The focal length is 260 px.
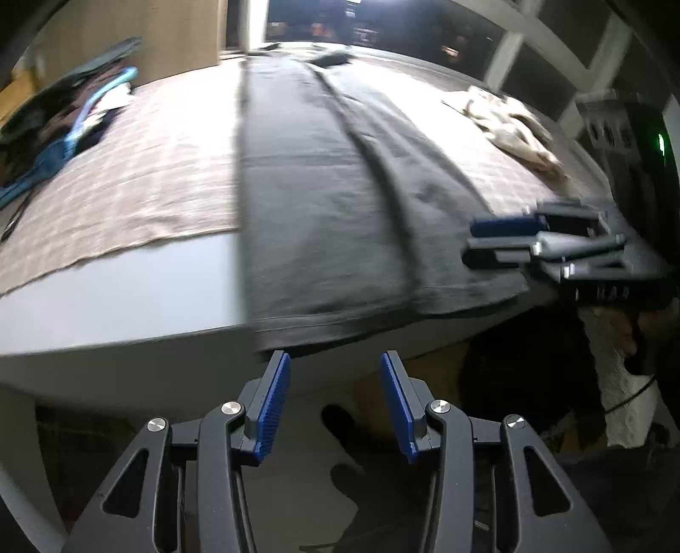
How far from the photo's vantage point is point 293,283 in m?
0.161

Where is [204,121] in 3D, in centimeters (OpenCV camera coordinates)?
(-17.6, -21.9, 26.5)

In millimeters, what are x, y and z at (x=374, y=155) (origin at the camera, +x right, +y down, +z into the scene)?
(39, -136, 248)

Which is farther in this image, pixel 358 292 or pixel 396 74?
pixel 396 74

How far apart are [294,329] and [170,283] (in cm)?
9.3

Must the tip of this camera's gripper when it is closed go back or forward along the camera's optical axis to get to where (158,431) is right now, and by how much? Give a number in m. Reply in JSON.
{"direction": "back", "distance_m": 0.072}

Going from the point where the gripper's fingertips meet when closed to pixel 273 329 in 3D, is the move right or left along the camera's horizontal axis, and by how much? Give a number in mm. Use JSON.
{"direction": "left", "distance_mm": 35}

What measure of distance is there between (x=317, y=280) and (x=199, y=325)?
0.079m

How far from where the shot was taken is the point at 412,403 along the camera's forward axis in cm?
7.9

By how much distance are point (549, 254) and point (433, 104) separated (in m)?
0.432

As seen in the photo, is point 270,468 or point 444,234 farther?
point 270,468

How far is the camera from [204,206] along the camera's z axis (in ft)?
0.636

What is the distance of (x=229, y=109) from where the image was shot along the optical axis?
11.16 inches

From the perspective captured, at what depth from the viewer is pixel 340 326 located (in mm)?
153

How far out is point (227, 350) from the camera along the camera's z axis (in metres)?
0.160

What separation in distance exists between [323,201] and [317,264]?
62 mm

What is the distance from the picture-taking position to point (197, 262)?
166 millimetres

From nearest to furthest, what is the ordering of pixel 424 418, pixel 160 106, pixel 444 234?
pixel 424 418
pixel 444 234
pixel 160 106

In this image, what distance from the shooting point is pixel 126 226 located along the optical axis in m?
0.172

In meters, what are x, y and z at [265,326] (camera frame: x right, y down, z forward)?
(-0.041, 0.023, 0.145)

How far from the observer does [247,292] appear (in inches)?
6.15

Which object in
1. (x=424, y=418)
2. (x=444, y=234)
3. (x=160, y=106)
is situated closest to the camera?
(x=424, y=418)

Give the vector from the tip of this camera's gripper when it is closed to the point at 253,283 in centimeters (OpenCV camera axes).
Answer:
(-5.2, -3.7, 2.8)

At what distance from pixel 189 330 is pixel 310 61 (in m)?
0.594

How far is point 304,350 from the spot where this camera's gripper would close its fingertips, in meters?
0.025

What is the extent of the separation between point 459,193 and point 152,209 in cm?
29.3
